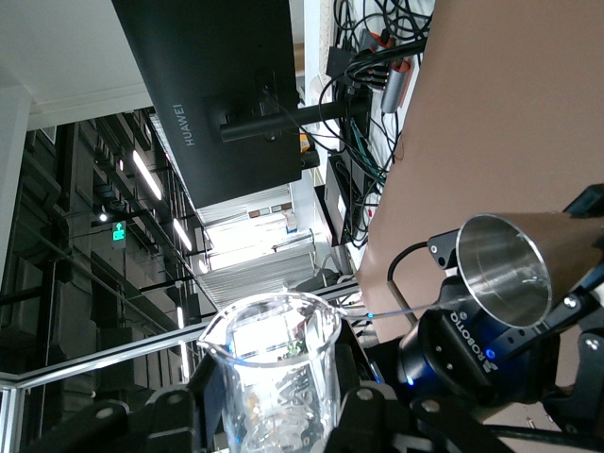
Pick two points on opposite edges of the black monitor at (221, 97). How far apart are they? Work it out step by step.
Real span: about 31.1 cm
Opposite edges: (153, 104), (295, 90)
Span in the image = sqrt((295 - 153)^2 + (104 - 90)^2) = 143 px
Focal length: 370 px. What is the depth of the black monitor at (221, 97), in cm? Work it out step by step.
Depth = focal length * real span / span in the image = 370 * 31.1 / 143 = 80.5 cm
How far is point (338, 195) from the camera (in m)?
1.08
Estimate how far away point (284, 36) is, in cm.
74.9
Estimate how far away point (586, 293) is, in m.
0.17
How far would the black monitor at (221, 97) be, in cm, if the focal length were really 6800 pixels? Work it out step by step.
Depth = focal length * real span / span in the image = 6800 * 31.1 / 143 = 1478.9 cm
